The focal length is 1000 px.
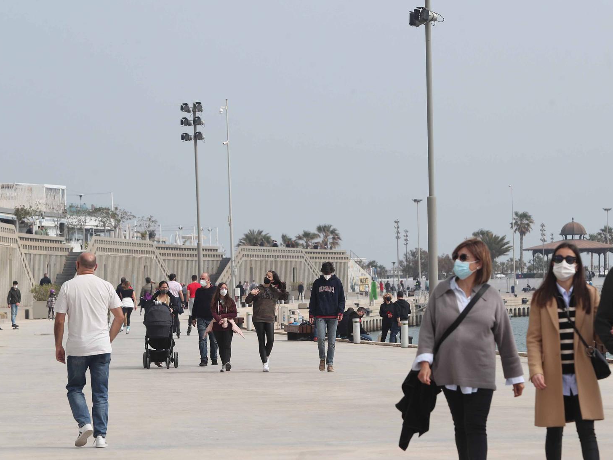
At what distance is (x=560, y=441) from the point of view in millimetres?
6300

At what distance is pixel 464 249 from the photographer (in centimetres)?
664

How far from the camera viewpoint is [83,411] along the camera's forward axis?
9142mm

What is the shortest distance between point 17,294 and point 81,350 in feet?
103

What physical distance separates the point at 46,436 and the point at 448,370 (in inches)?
194

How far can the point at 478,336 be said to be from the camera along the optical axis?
646 centimetres

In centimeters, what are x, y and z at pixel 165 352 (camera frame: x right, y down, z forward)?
(-252, 218, 1780)

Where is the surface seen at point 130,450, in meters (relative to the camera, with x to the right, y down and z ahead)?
(-1.55, 1.94, 8.79)

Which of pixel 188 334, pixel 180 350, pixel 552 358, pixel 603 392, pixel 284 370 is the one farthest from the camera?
pixel 188 334

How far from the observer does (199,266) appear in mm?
49862

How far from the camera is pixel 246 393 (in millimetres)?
13560

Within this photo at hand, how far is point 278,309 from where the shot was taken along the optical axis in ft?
135

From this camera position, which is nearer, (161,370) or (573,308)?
(573,308)

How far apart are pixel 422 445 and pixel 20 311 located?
46.4 meters

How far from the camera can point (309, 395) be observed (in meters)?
13.2

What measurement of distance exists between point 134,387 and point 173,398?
1.74m

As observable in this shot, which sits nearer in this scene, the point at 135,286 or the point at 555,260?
the point at 555,260

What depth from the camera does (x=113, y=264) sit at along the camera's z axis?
7796cm

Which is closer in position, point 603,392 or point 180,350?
point 603,392

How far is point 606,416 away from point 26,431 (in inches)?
238

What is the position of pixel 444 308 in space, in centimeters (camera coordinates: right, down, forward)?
(91, 52, 655)

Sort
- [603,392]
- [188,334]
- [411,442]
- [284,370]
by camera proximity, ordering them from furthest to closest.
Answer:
1. [188,334]
2. [284,370]
3. [603,392]
4. [411,442]

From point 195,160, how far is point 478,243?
43920mm
